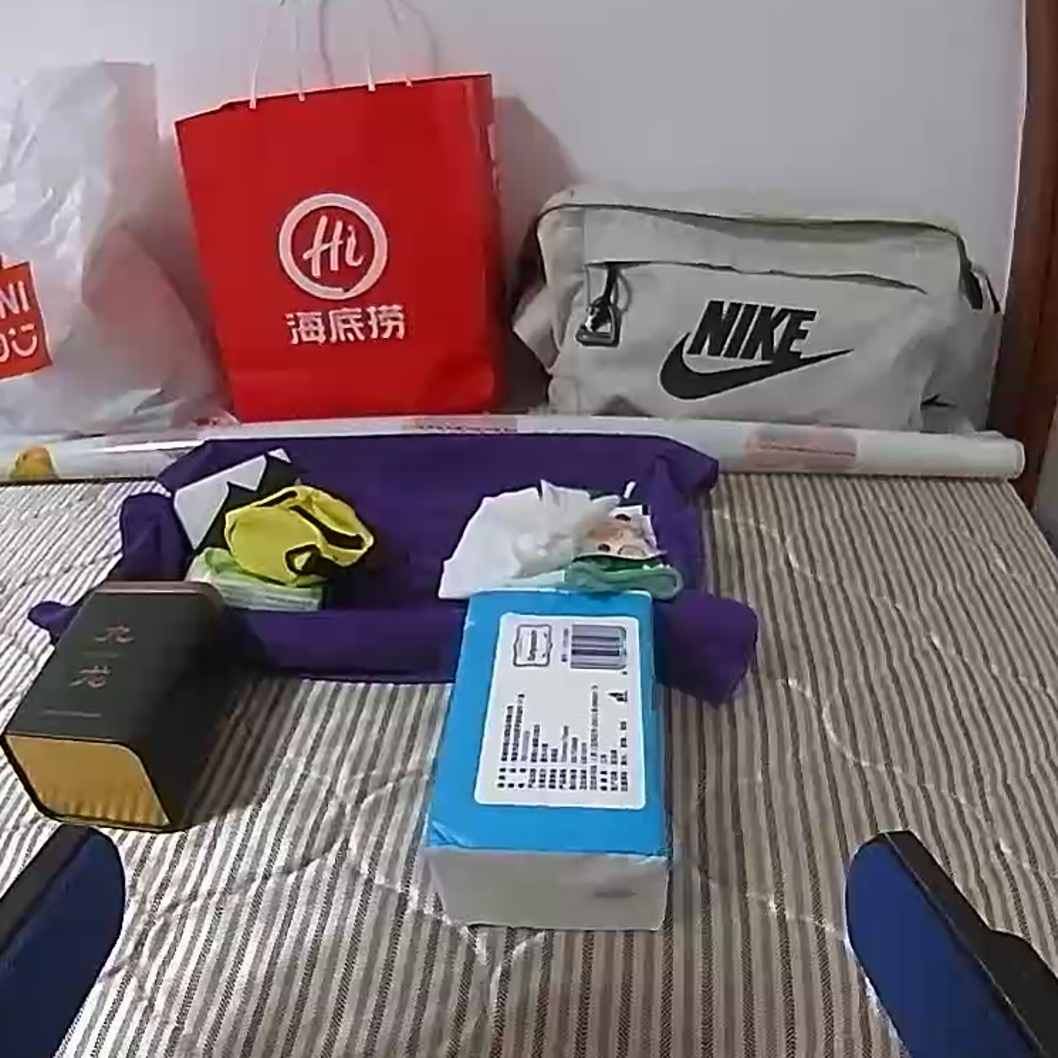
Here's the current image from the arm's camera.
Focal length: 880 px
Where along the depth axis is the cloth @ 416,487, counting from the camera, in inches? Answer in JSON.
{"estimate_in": 24.2}
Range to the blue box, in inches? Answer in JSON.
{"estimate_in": 13.0}
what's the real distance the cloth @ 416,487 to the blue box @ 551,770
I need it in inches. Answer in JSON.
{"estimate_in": 12.8}
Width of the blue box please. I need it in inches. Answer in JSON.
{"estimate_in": 3.5}
